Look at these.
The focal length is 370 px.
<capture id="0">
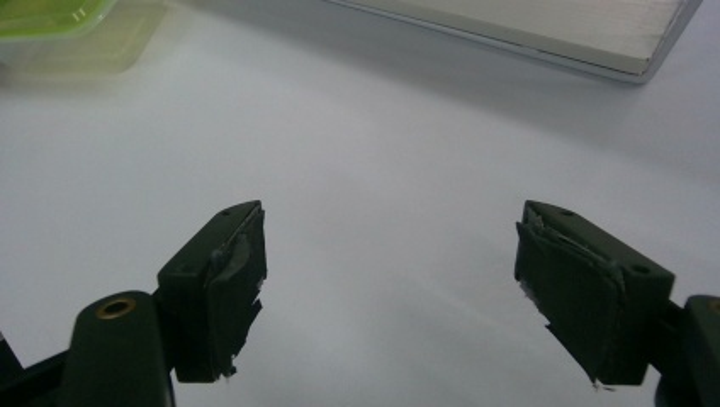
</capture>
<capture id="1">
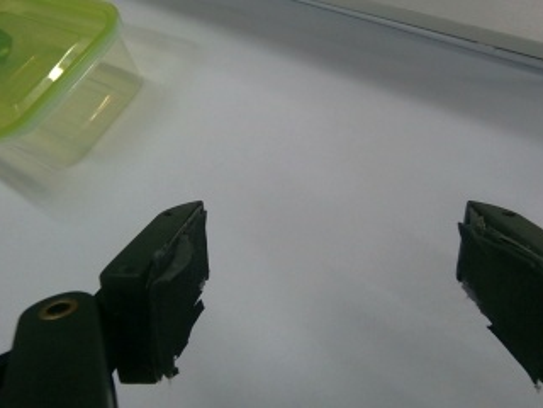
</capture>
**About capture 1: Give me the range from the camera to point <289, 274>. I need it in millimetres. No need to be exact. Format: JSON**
{"estimate_mm": 177}

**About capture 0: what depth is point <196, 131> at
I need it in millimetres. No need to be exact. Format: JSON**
{"estimate_mm": 246}

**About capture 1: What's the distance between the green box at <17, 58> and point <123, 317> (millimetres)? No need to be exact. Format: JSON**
{"estimate_mm": 231}

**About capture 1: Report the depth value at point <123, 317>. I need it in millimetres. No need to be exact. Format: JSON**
{"estimate_mm": 70}

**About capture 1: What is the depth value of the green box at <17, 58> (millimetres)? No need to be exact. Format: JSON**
{"estimate_mm": 232}

